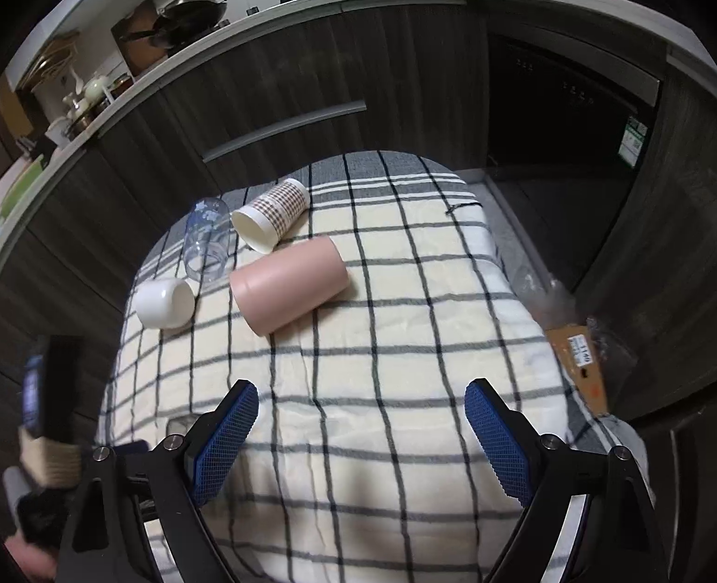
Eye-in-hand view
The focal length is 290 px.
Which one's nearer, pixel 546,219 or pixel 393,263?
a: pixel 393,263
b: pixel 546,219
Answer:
a
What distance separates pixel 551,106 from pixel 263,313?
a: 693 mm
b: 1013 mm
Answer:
a
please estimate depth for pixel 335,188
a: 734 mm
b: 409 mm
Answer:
b
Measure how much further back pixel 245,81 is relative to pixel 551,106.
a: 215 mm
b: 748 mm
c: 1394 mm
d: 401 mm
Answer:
a
